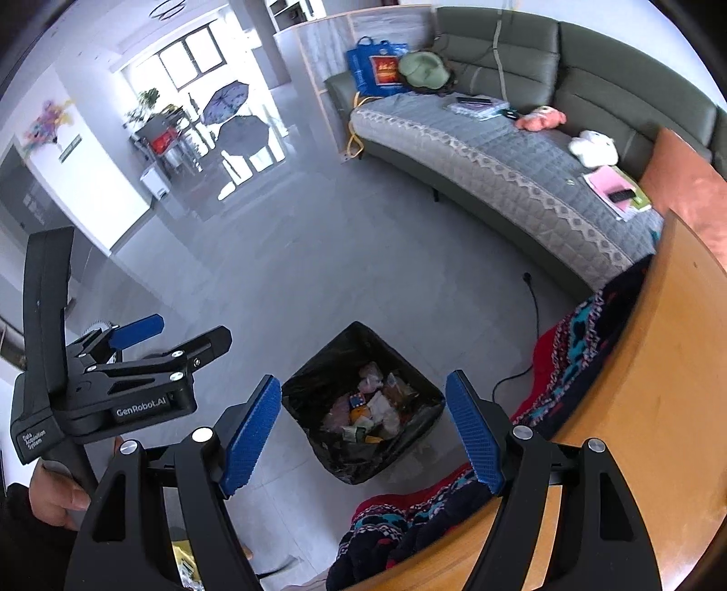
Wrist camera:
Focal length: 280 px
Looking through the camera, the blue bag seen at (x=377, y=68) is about 1.060m away.
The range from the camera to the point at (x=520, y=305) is 0.923m.
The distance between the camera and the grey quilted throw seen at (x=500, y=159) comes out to 0.723m.
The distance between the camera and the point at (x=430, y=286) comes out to 1.056m.
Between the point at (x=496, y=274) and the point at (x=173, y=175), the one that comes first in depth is the point at (x=496, y=274).
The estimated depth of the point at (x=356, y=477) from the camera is 0.574m.
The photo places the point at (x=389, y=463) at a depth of 0.607m.
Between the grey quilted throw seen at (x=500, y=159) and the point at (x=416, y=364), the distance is 0.738m.
